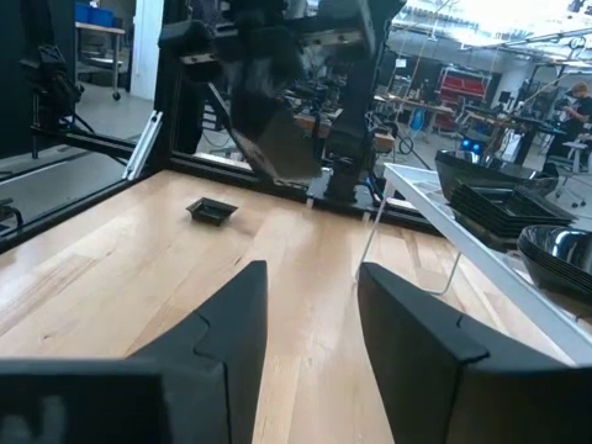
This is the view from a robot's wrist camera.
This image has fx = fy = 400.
(1) Looking at this photo, is the spot at (459,85) or the spot at (396,412) farther from where the picture was taken?
Solution: spot at (459,85)
(2) Does the gap between the lens and the spot at (304,195) exceed 10 inches?
Solution: yes
(3) Say the depth of the spot at (324,46). Give it in inches.
Solution: 12.9
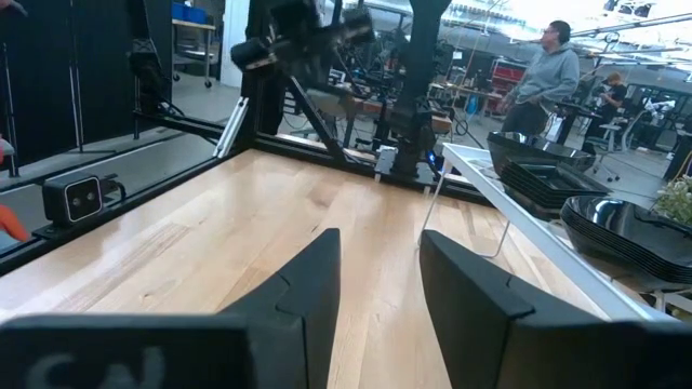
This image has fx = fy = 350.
(4) Looking at this photo, is the spot at (354,324) or the spot at (595,83) farther from where the picture was taken?
Solution: spot at (595,83)
(5) Does the gap between the lens and the spot at (196,228) exceed 7.8 inches?
Solution: yes
(6) Say the depth of the spot at (40,123). Give it in inches.
Solution: 68.7
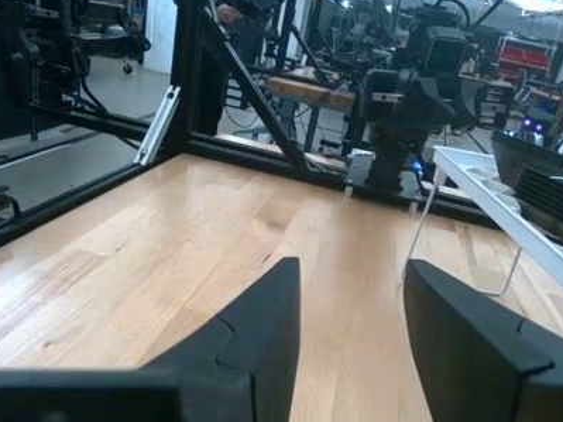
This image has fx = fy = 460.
(7) Looking at this photo, is the spot at (170,301) or the spot at (71,367) farther from where the picture was taken?
Solution: spot at (170,301)
(8) Does the gap between the lens and the spot at (448,21) exceed 34 inches?
Solution: no
(9) Say the depth of the spot at (164,171). Give it in inches.
Solution: 27.9
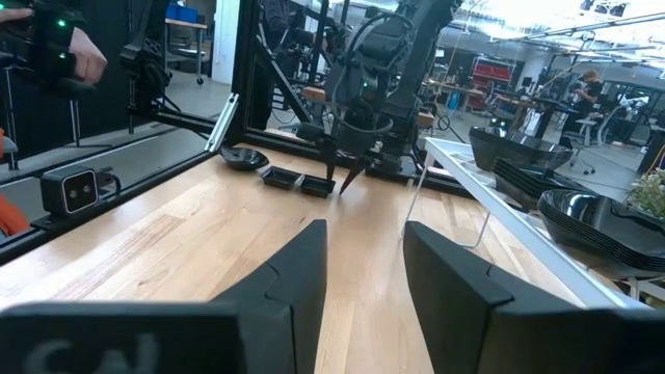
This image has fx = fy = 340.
(10) Looking at this photo, is the spot at (472,83) or the spot at (179,238) farther from where the picture was taken?
Solution: spot at (472,83)
(11) Does the gap between the lens and the spot at (90,260) exceed 6 inches?
Solution: yes
(12) Say the depth of the spot at (218,61). Give it in inches.
Solution: 146.1
